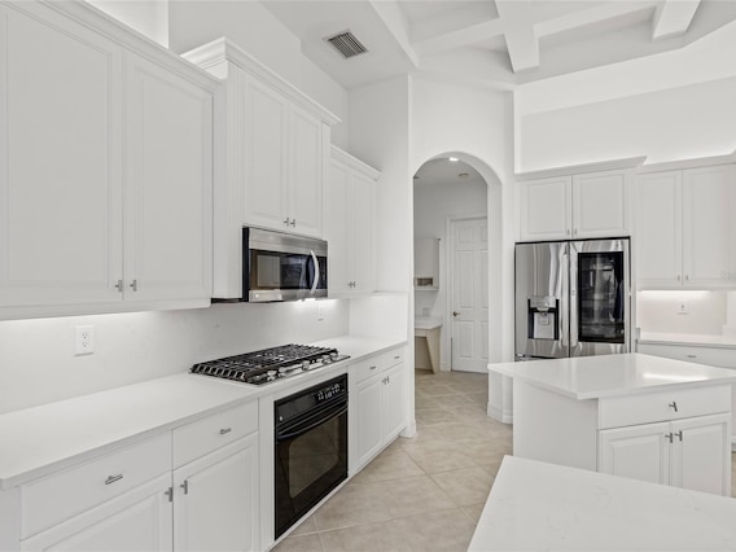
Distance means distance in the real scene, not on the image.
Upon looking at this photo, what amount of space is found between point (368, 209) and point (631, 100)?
2.90 metres

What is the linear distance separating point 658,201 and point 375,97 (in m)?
2.84

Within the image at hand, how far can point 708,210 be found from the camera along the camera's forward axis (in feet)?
12.8

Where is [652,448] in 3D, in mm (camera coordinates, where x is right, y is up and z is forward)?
(1414, -862, 2167)

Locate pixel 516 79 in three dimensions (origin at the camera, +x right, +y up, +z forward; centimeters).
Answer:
(145, 193, 422)

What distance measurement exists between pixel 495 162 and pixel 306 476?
11.3ft

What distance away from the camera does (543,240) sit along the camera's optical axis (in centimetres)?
429

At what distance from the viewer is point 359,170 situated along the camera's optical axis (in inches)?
147

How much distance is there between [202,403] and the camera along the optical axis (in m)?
1.82

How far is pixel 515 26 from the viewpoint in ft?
11.3

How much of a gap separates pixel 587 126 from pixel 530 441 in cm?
350

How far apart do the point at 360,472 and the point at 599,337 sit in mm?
2484

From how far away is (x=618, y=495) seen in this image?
107cm

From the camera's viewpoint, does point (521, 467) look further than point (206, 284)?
No

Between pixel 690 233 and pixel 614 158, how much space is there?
39.5 inches

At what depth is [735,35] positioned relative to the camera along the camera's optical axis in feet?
12.6

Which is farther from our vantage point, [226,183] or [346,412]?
[346,412]

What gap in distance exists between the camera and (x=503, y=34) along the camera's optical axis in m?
3.57

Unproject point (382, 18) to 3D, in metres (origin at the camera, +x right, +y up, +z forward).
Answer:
(0.11, 1.90, 3.14)

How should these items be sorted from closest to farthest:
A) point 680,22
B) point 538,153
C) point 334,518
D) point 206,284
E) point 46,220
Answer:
point 46,220 → point 206,284 → point 334,518 → point 680,22 → point 538,153

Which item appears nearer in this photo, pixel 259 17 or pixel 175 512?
pixel 175 512

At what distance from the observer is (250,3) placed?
9.35 feet

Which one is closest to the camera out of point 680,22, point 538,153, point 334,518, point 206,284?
point 206,284
